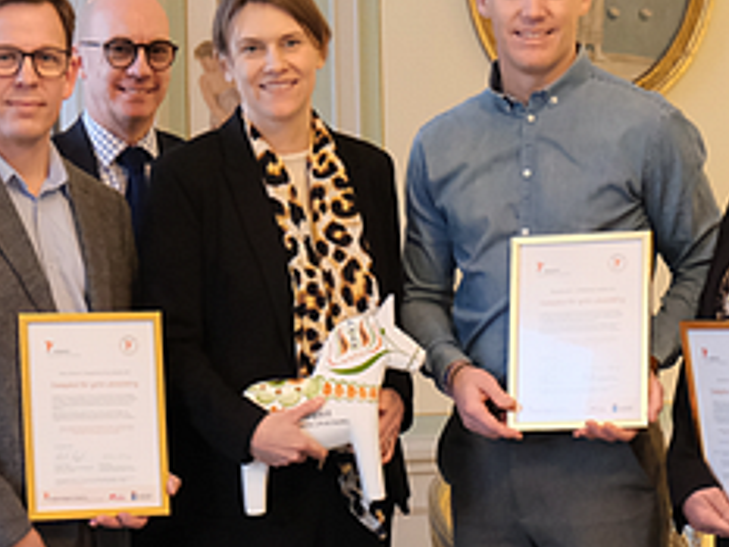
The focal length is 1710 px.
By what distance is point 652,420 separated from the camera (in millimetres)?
2916

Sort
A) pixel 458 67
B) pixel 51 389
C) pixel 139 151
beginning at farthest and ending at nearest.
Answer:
pixel 458 67 > pixel 139 151 > pixel 51 389

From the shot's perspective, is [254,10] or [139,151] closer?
[254,10]

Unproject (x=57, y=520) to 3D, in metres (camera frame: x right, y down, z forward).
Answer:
(-0.50, 0.40, 2.79)

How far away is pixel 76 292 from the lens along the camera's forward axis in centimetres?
287

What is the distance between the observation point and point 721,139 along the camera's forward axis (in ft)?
16.5

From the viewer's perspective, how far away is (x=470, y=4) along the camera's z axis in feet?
15.8

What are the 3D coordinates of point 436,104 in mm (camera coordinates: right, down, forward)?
(200, -467, 4800)

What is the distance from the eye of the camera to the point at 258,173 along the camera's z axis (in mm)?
2883

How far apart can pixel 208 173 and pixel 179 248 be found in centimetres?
14

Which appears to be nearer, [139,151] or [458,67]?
[139,151]

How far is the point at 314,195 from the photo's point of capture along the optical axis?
2.92 metres

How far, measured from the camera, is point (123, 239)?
2978 millimetres

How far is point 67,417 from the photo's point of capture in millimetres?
2706

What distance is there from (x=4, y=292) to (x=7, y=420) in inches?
8.1

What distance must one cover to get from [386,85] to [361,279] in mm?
1934

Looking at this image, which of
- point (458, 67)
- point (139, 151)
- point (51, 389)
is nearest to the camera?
point (51, 389)

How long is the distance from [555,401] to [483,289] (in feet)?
0.96

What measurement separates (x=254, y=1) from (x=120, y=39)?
2.36 feet

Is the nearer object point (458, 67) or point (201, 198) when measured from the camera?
point (201, 198)

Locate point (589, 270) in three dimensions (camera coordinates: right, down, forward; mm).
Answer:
(377, -4, 2868)

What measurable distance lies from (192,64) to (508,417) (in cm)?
200

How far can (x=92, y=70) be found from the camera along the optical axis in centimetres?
354
